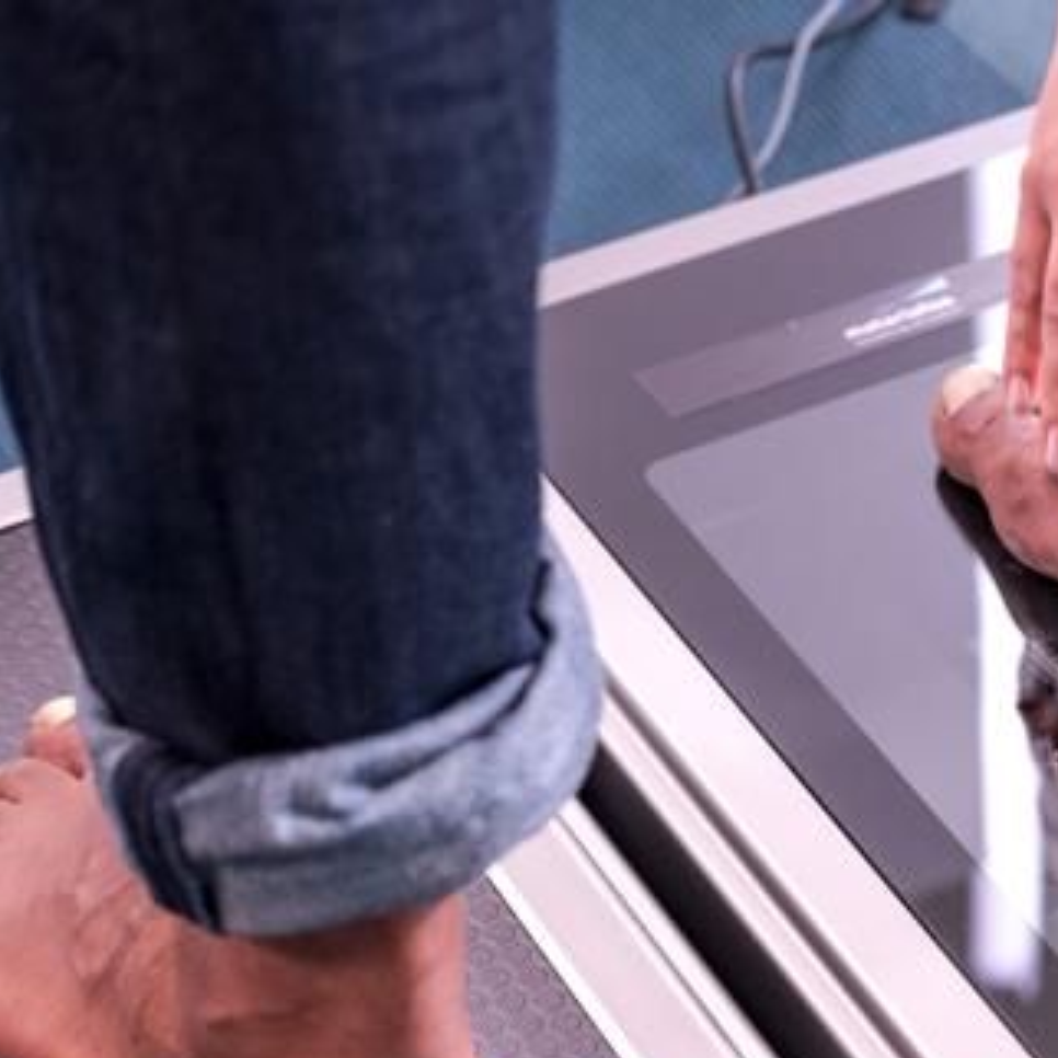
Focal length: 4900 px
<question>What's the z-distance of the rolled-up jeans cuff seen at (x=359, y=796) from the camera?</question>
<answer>1.36 m</answer>
